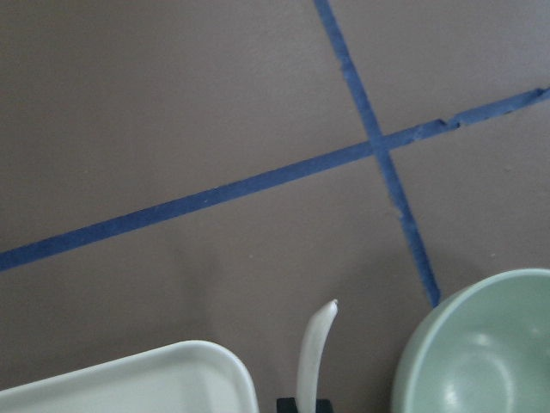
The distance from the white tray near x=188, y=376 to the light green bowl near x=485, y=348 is 172 millimeters.
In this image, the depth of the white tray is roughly 216 millimeters.
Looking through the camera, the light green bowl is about 234 millimeters away.
